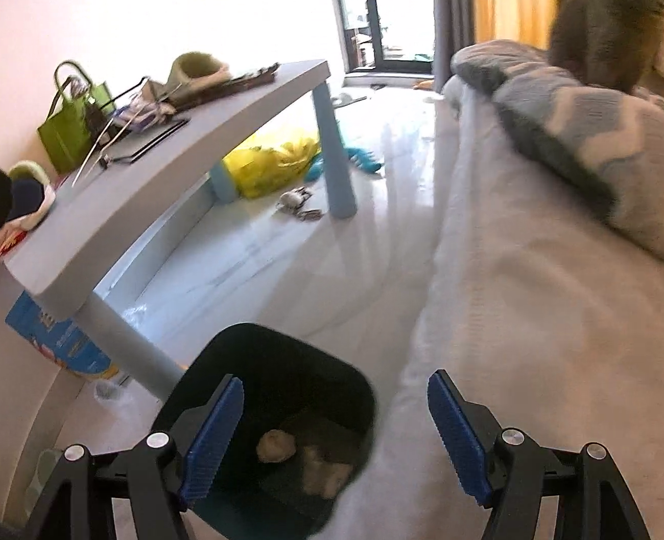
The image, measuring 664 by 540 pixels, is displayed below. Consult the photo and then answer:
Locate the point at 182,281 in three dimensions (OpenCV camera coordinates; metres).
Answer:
(-0.440, 0.028, 0.852)

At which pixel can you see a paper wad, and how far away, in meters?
(276,446), 0.472 meters

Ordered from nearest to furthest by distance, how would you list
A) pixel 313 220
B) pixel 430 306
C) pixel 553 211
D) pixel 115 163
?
pixel 553 211, pixel 430 306, pixel 115 163, pixel 313 220

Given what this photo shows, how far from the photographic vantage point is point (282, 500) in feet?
1.381

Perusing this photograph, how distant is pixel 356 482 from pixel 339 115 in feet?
5.262

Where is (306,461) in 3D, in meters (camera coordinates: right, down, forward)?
(-0.044, 0.326, 0.465)

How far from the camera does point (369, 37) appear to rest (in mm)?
1738

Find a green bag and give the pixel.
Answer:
(68, 132)

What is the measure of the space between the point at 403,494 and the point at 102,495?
128 millimetres

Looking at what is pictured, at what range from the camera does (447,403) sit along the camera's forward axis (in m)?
0.092

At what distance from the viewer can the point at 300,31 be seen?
134.4 cm

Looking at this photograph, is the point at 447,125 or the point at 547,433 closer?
the point at 547,433

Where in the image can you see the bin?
[295,357]

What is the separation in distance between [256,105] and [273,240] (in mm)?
497

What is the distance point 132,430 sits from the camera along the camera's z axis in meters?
0.544

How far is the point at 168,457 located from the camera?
6.3 cm

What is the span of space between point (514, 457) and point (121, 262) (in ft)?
3.253

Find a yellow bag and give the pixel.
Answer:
(275, 160)

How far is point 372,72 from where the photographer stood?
1.870m

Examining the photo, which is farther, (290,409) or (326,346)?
(326,346)

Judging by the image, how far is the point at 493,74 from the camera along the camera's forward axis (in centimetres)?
32.3
